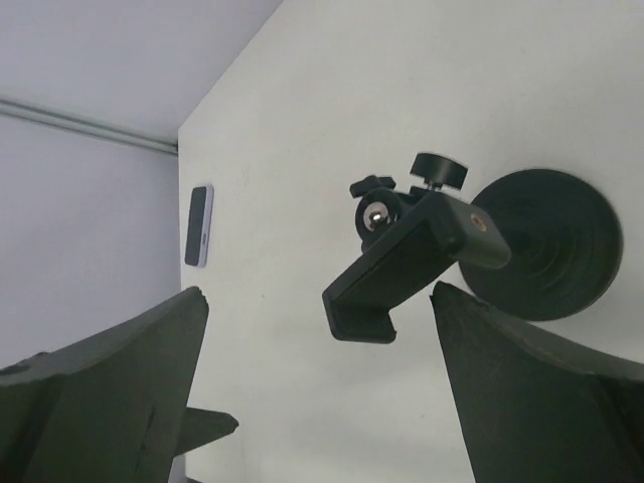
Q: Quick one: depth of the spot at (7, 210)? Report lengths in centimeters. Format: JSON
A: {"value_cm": 69.0}
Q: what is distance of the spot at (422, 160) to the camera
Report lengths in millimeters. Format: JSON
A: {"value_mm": 189}
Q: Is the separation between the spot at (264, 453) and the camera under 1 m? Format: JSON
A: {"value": true}
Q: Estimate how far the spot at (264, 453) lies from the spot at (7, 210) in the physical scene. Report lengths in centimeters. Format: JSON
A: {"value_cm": 61.3}
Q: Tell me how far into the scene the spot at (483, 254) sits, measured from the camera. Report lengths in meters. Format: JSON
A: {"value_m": 0.129}
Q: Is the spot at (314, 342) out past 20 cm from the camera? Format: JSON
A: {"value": true}
